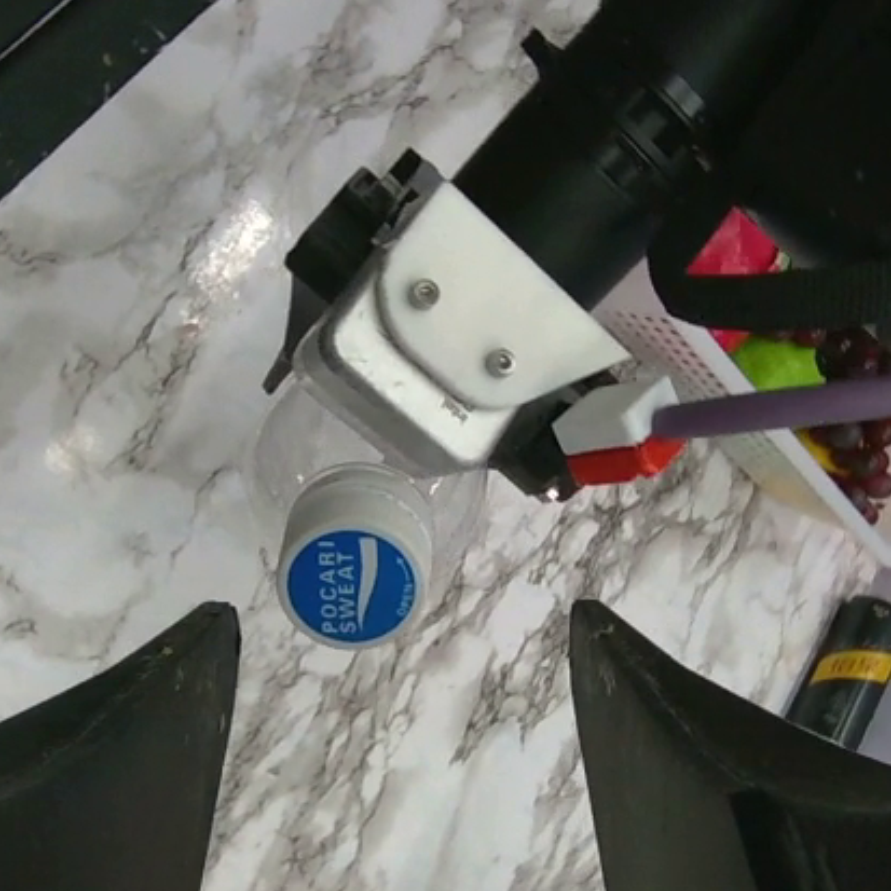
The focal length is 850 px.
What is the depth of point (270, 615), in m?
0.440
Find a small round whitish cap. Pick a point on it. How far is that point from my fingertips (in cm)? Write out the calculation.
Where the fingertips would meet: pixel (400, 623), depth ≈ 14.9 cm
Small round whitish cap: pixel (359, 527), depth ≈ 16.0 cm
Ahead = object depth - fingertip depth = 16.0 - 14.9 = 1.1 cm
Right of the fingertips ≈ -0.8 cm
Down from the fingertips ≈ -1.7 cm
Distance = √(ahead² + right² + down²) = √(1.1² + (-0.8)² + (-1.7)²) = 2.2 cm
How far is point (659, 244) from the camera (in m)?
0.211
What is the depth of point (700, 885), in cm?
7.4
